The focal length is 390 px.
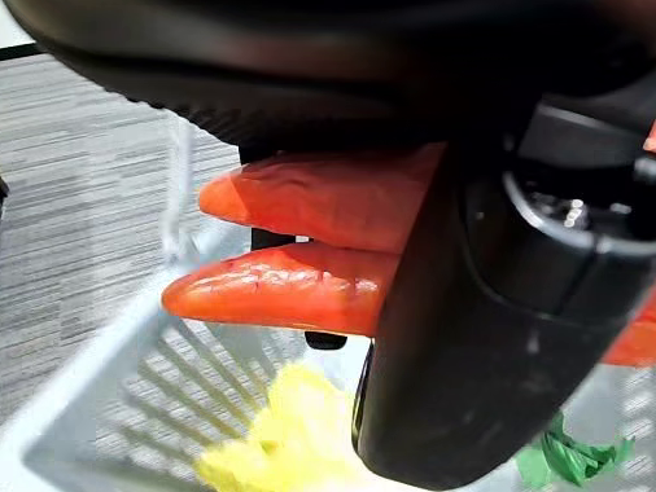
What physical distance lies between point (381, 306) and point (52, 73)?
6.254ft

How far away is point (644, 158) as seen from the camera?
53 millimetres

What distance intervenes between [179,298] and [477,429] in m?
0.078

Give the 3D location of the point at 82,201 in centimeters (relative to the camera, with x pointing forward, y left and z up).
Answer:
(109.2, 63.6, 11.8)

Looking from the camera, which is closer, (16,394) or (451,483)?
(451,483)

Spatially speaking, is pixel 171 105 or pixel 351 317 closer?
pixel 171 105

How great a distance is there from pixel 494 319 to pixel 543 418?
0.094 ft

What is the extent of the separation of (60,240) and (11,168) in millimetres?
374

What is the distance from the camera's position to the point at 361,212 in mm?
88

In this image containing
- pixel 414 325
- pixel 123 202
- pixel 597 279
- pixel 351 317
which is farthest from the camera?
pixel 123 202

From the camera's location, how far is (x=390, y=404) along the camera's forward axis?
8.3 centimetres

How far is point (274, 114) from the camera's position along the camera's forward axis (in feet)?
0.206

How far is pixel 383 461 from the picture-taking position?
0.310 ft

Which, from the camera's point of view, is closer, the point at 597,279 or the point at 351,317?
the point at 597,279

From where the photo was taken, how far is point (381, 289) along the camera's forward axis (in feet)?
0.295

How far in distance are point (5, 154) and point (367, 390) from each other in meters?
1.517

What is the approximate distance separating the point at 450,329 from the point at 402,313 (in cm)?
1.2

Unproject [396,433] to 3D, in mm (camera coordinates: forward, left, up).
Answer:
(86, -15, -41)

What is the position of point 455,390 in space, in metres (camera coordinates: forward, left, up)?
(0.072, -0.024, -0.027)

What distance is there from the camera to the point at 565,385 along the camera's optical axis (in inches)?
2.54

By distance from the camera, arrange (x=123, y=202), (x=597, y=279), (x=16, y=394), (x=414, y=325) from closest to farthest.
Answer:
(x=597, y=279), (x=414, y=325), (x=16, y=394), (x=123, y=202)

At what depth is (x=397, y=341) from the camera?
77 millimetres

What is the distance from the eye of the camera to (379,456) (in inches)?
3.69
